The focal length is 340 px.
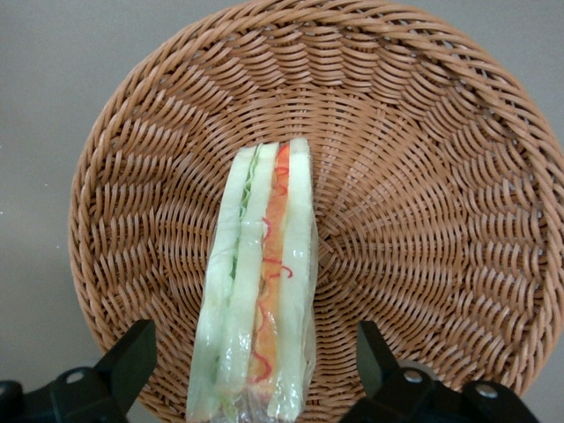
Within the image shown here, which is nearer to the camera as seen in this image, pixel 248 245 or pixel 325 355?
pixel 248 245

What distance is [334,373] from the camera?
25.3 centimetres

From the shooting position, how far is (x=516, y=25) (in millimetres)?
211

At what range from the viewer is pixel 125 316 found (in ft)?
0.774

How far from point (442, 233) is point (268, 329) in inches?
5.51

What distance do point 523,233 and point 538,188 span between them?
28 mm

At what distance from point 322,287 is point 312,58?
0.491 ft

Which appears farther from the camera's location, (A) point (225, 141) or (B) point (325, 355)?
(B) point (325, 355)

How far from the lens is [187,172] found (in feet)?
0.783

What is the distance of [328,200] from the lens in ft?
0.756

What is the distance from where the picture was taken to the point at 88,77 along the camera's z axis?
0.810ft

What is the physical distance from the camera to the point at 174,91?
0.200 meters

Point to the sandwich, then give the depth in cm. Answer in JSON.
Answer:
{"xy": [260, 282], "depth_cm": 16.1}

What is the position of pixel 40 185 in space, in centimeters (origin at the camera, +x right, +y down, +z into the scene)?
(-19.1, -2.4, 26.6)

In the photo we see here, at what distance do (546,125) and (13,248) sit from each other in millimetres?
377

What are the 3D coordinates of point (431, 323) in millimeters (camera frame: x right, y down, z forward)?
(102, 75, 237)

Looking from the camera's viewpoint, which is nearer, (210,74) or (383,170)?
(210,74)

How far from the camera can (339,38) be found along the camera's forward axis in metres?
0.184
